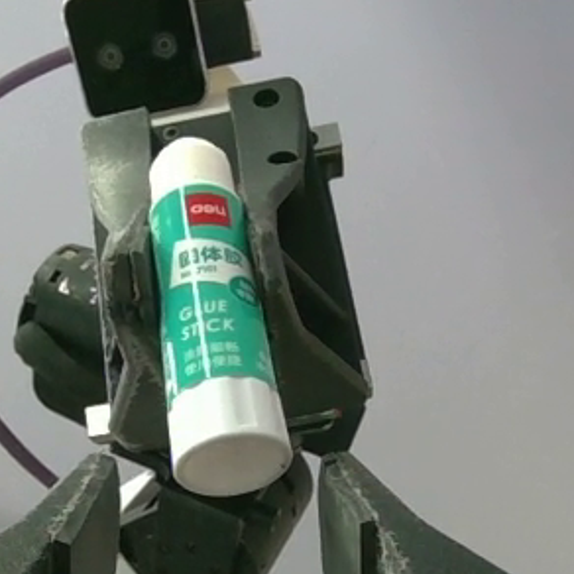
the glue stick depth (from camera) = 13.5 centimetres.
required jaw opening for the glue stick = 1.8 centimetres.
